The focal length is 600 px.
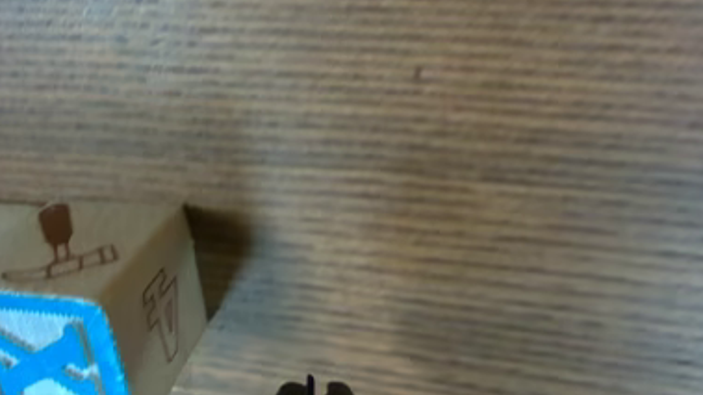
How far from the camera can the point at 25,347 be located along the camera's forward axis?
9.2 centimetres

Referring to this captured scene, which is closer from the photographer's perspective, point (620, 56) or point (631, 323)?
point (620, 56)

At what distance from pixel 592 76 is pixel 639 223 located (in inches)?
1.02

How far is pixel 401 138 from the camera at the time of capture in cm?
9.8

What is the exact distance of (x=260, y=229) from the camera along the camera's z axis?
0.366ft

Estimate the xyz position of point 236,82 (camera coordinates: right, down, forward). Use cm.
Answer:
(-1.9, -1.9, 9.8)

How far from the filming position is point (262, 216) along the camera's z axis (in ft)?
0.36

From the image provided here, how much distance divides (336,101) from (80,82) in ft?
0.15

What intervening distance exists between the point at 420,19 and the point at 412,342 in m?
0.06

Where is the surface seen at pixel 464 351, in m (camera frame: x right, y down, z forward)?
(0.021, 0.029, 0.117)

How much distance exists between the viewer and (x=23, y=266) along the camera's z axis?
94 millimetres

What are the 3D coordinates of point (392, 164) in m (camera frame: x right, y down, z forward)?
(0.007, -0.006, 0.101)

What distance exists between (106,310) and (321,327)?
46 millimetres

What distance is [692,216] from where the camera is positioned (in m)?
0.10

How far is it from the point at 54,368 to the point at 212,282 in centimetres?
3.4

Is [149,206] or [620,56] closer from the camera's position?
[620,56]

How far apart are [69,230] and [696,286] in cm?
10.7

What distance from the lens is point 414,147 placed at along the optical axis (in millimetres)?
99

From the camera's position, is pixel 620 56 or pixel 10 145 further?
pixel 10 145

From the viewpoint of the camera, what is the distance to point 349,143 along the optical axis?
0.10 m

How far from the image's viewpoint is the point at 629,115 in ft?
0.30
